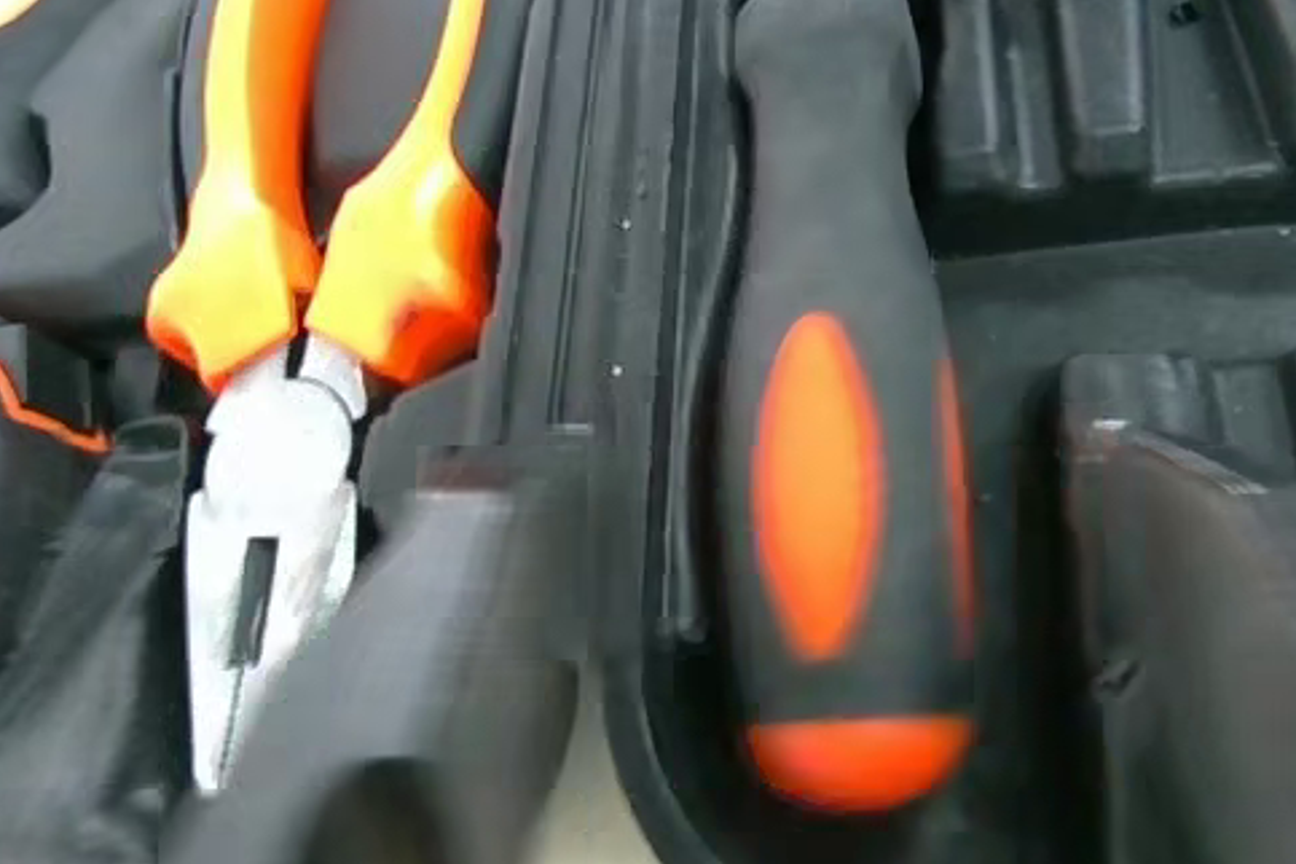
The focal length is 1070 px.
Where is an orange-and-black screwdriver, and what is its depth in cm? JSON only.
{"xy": [846, 497], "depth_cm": 10.1}
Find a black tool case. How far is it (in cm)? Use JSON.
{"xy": [1262, 146], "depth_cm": 11.9}
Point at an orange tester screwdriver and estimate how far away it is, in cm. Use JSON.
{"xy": [393, 301], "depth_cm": 12.6}
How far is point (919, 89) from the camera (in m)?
0.13
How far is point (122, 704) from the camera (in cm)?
11.4
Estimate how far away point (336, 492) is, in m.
0.12
